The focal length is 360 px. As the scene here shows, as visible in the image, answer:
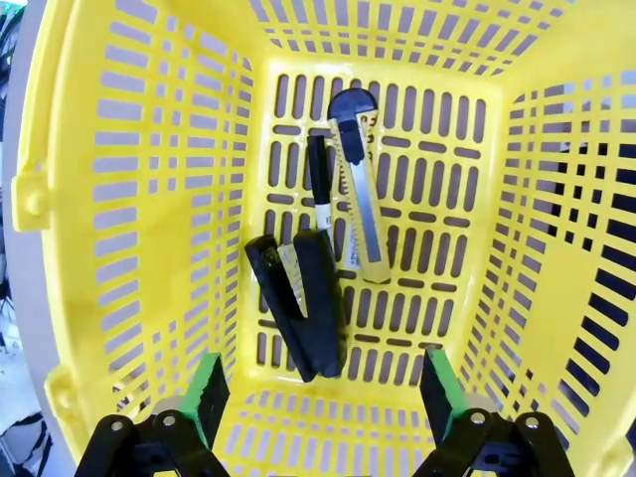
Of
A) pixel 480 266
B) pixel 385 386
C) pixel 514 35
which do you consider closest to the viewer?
pixel 514 35

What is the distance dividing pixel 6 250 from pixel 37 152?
0.392 meters

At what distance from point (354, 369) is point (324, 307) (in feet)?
0.281

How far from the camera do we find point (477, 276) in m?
0.268

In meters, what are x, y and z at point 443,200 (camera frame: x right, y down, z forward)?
(0.096, -0.037, 0.263)

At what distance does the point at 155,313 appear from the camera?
0.589ft

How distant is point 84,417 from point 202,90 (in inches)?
7.17

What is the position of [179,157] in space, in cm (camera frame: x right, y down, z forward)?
(-7.4, -4.9, 18.0)

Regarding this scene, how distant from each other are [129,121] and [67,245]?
0.199 feet

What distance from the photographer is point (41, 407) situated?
402mm

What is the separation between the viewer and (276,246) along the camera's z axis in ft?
0.898

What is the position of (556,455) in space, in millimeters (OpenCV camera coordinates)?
(62, 54, 68)

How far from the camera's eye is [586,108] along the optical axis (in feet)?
0.483

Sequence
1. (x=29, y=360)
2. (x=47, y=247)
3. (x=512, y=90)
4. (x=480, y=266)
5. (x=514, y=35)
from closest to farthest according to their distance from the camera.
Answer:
(x=47, y=247) → (x=514, y=35) → (x=512, y=90) → (x=480, y=266) → (x=29, y=360)

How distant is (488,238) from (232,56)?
0.743 ft

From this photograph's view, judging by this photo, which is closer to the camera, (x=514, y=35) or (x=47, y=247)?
(x=47, y=247)

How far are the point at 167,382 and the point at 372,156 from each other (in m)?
0.211

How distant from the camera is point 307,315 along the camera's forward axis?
0.262 metres

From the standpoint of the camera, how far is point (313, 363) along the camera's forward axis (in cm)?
27.6

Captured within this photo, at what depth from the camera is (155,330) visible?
0.182m

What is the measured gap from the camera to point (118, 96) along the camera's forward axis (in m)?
0.126

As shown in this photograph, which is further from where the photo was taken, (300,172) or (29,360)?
(29,360)

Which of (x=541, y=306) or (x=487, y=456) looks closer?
(x=487, y=456)
